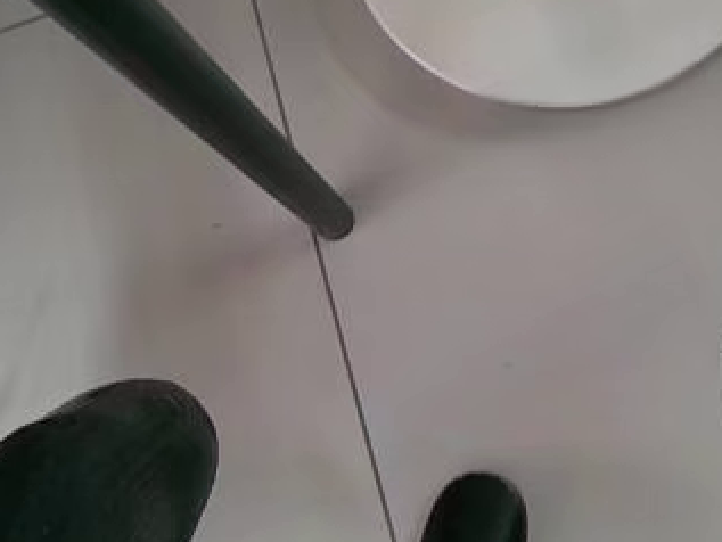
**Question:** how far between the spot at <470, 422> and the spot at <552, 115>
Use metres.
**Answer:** 0.229m

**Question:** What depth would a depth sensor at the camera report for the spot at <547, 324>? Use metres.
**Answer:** 0.639m

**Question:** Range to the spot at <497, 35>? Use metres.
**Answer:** 0.626m

